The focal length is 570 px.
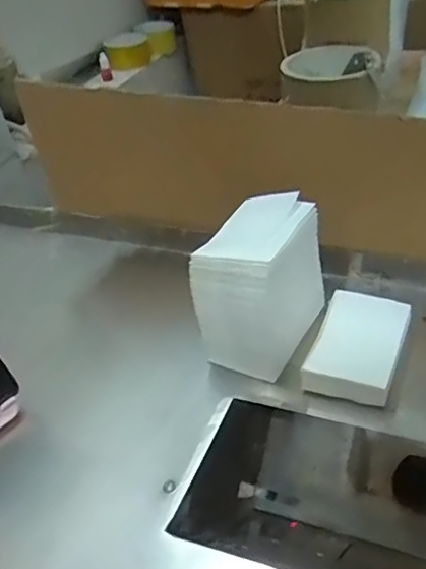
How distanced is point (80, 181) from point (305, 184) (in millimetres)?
237

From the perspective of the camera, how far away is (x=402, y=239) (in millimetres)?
554

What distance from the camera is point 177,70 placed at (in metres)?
1.226

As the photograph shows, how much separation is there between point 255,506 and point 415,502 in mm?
156

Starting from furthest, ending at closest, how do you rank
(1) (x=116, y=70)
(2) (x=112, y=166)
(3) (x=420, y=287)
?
(1) (x=116, y=70)
(2) (x=112, y=166)
(3) (x=420, y=287)

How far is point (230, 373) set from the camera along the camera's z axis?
1.583 ft

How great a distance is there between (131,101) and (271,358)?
10.51 inches

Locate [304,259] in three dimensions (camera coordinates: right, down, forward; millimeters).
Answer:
(75, -20, 471)

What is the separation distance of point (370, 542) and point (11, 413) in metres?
0.342

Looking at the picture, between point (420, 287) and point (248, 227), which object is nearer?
point (248, 227)

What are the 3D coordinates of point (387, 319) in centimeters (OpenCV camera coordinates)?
(14.7, 2.9, 47.6)

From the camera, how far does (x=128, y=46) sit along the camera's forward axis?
3.884 feet

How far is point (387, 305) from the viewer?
0.485m

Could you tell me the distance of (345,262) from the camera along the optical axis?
22.16 inches

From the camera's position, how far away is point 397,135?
18.34 inches

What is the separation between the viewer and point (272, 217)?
46.0 cm

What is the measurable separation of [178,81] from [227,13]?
16.7 centimetres

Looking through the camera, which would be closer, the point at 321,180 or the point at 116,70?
the point at 321,180

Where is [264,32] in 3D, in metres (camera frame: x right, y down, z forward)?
(0.096, -0.457, 1.089)

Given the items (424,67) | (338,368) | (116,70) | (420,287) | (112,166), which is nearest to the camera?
(338,368)

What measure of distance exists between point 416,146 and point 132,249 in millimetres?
317

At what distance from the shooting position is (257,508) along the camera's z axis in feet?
1.838

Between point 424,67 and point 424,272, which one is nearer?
point 424,272
